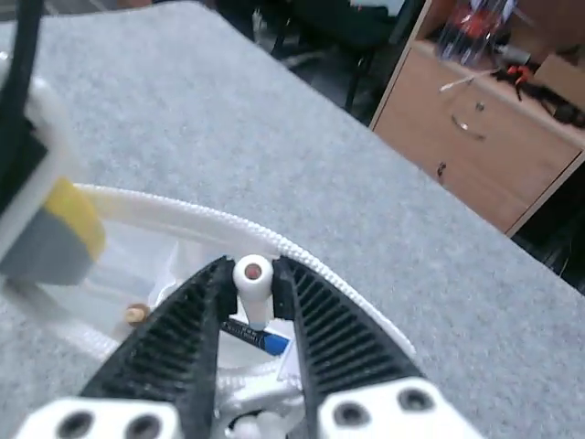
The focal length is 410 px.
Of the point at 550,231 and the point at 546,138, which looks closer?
the point at 546,138

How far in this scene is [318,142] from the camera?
20.27 inches

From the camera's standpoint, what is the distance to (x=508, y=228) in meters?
1.337

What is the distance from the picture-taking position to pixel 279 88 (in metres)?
0.570

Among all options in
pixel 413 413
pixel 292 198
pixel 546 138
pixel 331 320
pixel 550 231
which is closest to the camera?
pixel 413 413

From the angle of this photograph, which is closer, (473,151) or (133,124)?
(133,124)

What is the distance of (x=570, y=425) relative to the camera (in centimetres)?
34.8

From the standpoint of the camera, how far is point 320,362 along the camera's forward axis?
0.091m

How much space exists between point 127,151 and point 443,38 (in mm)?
1094

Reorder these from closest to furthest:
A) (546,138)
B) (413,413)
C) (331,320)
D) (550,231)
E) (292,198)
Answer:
(413,413)
(331,320)
(292,198)
(546,138)
(550,231)

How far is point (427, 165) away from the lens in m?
1.403

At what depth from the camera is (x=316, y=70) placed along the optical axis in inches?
78.97

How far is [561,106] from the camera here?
1.151 meters

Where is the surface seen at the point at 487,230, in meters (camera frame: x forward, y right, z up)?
(0.477, 0.217, -0.013)

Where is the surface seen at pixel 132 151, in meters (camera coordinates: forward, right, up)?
(0.442, -0.178, 0.073)

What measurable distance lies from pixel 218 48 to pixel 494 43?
99.1 cm

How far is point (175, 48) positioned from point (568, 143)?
3.389 ft

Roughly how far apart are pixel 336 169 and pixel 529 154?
3.044 feet

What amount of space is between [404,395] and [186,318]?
0.175 feet

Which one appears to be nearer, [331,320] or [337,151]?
[331,320]

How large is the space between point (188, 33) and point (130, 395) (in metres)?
0.625

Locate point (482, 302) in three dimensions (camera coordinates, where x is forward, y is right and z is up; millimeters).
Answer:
(410, 181, -81)

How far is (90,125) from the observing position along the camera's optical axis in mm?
451
